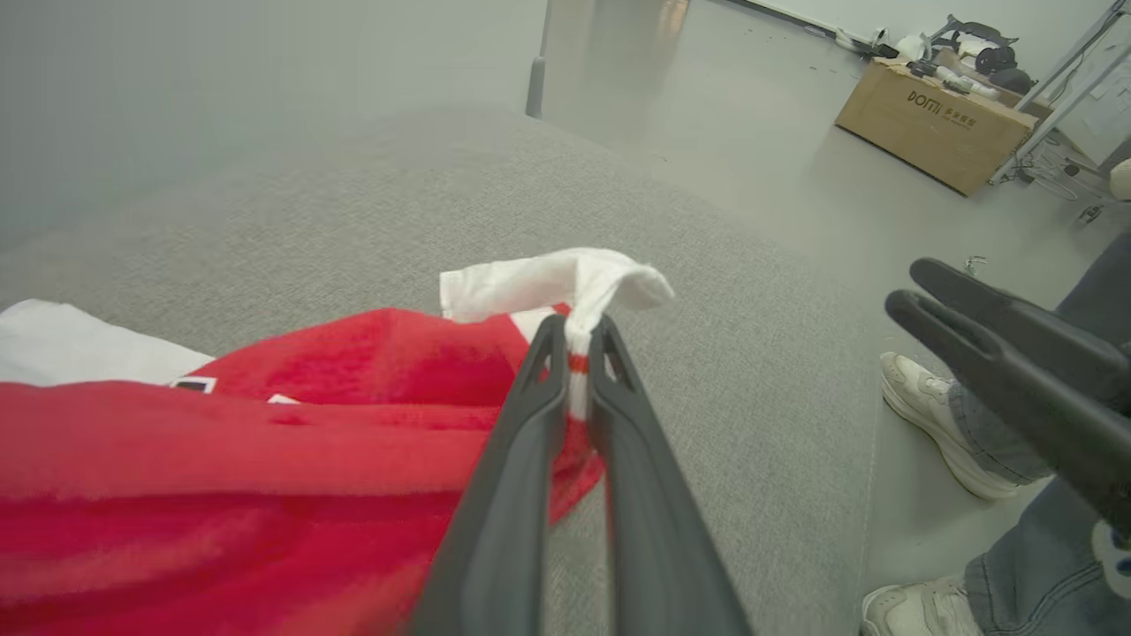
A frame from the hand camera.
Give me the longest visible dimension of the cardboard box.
~1.9 ft
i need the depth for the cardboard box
~4.9 ft
